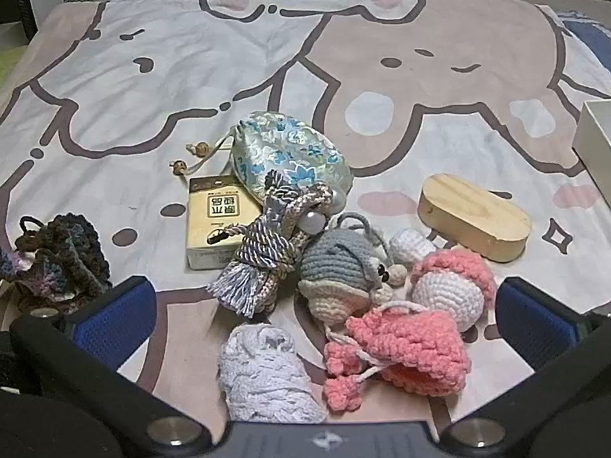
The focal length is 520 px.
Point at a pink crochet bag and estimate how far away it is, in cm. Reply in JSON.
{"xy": [414, 345], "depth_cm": 27.3}
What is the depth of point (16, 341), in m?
0.080
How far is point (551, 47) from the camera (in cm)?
57.4
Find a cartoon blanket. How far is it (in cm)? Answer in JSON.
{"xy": [162, 72], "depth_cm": 54.3}
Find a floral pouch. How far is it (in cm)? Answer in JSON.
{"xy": [289, 152], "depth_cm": 39.2}
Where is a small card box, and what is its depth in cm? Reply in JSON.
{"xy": [218, 222], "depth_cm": 35.2}
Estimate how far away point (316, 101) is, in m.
0.503
